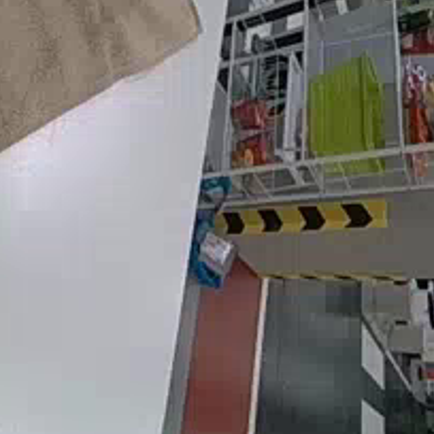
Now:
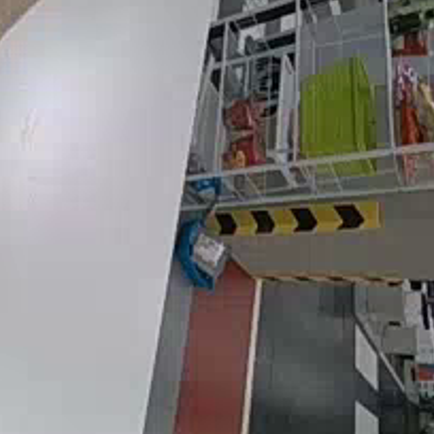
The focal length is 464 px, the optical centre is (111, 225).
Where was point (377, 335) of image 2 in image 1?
[383, 334]
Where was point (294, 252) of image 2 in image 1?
[302, 250]
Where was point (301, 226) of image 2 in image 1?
[308, 225]
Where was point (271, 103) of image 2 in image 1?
[278, 101]
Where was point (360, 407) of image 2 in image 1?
[366, 406]
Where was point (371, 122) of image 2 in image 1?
[379, 121]
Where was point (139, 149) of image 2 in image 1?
[158, 151]
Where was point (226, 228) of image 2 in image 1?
[233, 227]
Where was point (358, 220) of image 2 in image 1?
[366, 219]
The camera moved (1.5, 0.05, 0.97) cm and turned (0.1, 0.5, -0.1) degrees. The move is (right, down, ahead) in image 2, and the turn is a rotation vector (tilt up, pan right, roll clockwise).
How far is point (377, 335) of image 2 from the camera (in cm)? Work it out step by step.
Match in image 1: (383, 334)
Lens distortion: small
Corrected for the turn = (383, 334) rotated by (-0.1, -0.5, 0.1) degrees = (378, 335)
Parallax in x = 378 - 377 = 1 px, too small to triangulate
Estimated depth ~ 705.1 cm
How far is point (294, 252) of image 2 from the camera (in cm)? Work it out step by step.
Match in image 1: (302, 250)
Lens distortion: small
Corrected for the turn = (302, 250) rotated by (-0.1, -0.5, 0.1) degrees = (297, 251)
Parallax in x = 297 - 294 = 3 px, too small to triangulate
Estimated depth ~ 244.7 cm
